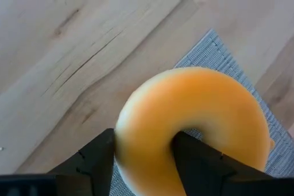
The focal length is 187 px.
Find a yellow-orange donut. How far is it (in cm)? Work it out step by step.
Location: (196, 126)
Edge pixels: (118, 166), (257, 101)
Apparent size = sqrt((257 - 118)^2 + (166 - 101)^2) = 153 px
Actual size: about 8.4 cm
Distance from the camera = focal length * actual size / apparent size = 187 * 8.4 / 153 = 10.3 cm
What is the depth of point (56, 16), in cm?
10.8
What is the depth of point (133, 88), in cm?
12.2
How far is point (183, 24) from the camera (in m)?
0.129
